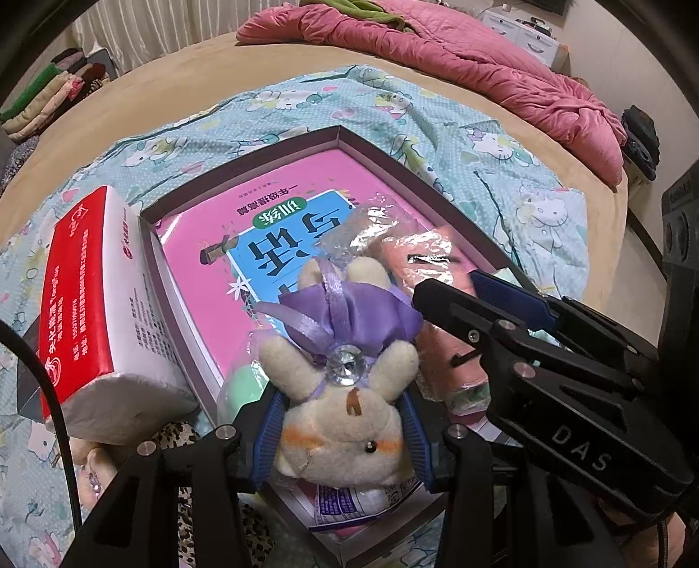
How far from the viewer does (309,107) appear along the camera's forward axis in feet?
1.148

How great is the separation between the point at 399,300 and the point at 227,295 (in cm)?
13.2

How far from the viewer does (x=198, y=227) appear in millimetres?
210

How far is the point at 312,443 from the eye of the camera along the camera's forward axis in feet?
0.275

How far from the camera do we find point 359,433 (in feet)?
0.270

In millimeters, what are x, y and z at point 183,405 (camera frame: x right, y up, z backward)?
(-98, -70, -130)

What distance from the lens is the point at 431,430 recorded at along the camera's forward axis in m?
0.075

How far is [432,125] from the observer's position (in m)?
0.305

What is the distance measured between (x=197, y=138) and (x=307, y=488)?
1.300 ft

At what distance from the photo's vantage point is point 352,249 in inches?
6.76

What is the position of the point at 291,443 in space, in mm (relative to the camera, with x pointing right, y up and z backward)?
(-21, -58, -87)

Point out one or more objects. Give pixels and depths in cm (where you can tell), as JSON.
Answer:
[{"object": "tan bed", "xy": [175, 83]}, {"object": "roll", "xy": [429, 263], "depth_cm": 15.1}, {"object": "plush bunny", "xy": [346, 412], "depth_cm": 8.4}, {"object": "pink book", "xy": [274, 227], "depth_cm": 21.8}, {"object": "shallow box", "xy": [393, 166], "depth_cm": 24.2}, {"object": "pink quilt", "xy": [481, 60]}]

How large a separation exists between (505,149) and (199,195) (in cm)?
39.8

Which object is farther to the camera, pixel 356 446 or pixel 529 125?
pixel 529 125

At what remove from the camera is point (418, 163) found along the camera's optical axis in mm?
255

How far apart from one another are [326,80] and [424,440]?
0.571 meters

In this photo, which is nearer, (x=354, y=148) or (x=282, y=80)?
(x=354, y=148)

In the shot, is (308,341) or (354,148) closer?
(308,341)
